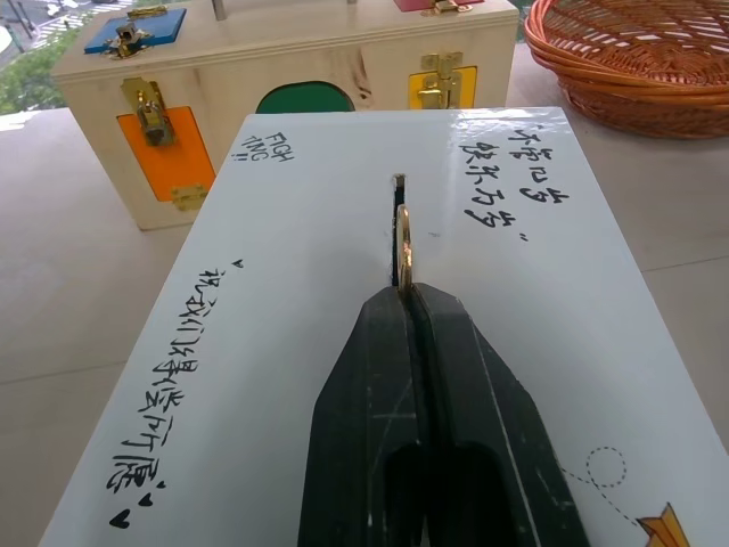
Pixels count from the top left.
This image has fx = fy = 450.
Measured from the camera, the closer of the point at (419, 106) and the gold coin at (403, 241) is the gold coin at (403, 241).
Looking at the point at (93, 88) and the point at (517, 279), the one further back is the point at (93, 88).
From where the picture was taken, the point at (694, 525) is about 7.3 cm away.
The point at (563, 359) is more remote from the camera than the point at (695, 527) by 2.7 cm.
The distance from the camera to the point at (284, 389) comes out to 9.6 cm.
A string stretched from the gold coin at (403, 241) to the point at (695, 527) would measure 7.7 cm.
